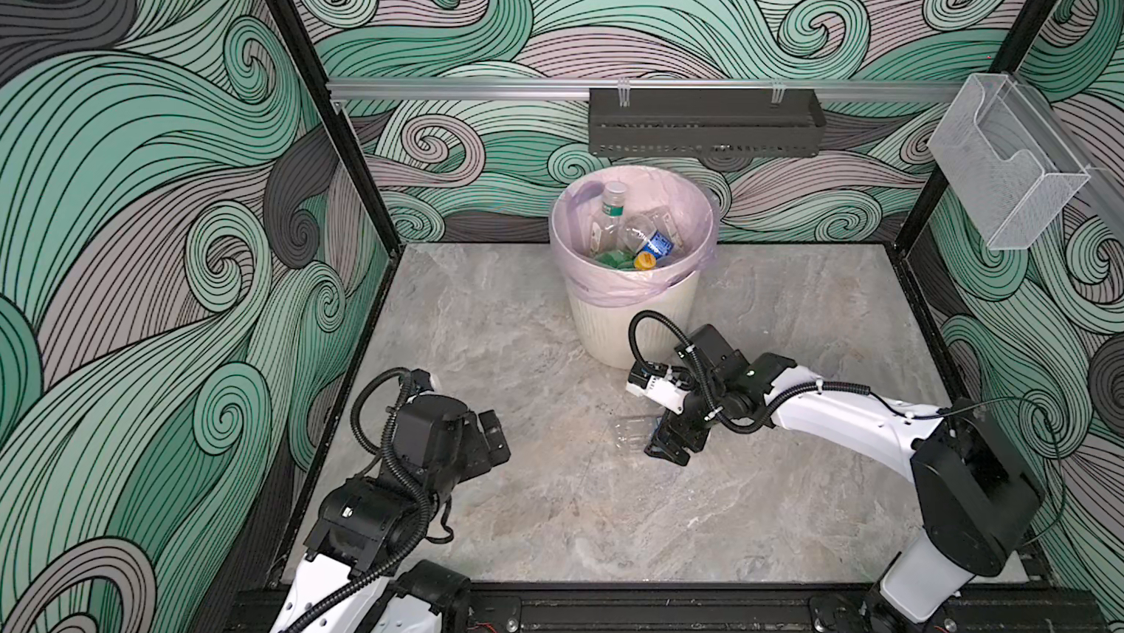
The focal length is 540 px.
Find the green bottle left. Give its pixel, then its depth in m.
(618, 259), 0.921 m
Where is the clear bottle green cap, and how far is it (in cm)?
(610, 236), 97.1 cm
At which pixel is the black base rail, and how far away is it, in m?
(517, 623), 0.748 m
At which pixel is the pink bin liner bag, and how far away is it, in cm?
(579, 200), 94.1 cm
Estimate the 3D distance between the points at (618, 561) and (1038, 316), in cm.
78.4
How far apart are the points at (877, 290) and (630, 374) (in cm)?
67.3
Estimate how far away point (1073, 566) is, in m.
0.810
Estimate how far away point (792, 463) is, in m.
0.908
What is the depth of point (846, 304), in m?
1.124
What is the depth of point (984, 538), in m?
0.442
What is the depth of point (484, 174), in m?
1.140
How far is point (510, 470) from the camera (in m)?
0.898
